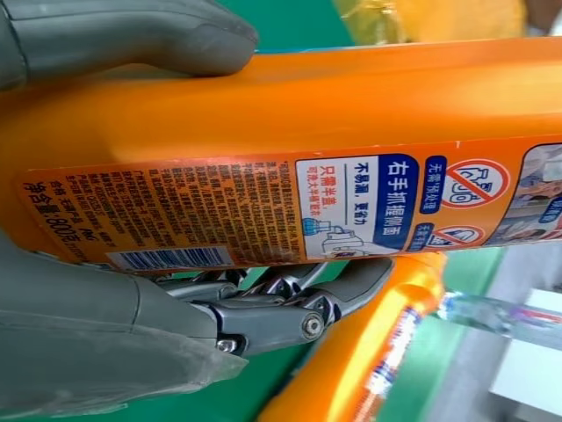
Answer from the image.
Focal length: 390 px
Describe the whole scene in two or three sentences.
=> A grey robotic hand with jointed metal parts grips an orange container whose back label carries Chinese text, a barcode and small pictures. Another orange container lies behind it on a green surface, with a clear plastic item nearby. White box-like shapes and a yellow-orange item are partly visible towards the edges.
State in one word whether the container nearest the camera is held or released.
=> Held
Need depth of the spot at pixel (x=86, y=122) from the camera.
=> It's 9.7 cm away.
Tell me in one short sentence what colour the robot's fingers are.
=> The robot's fingers are dark grey.
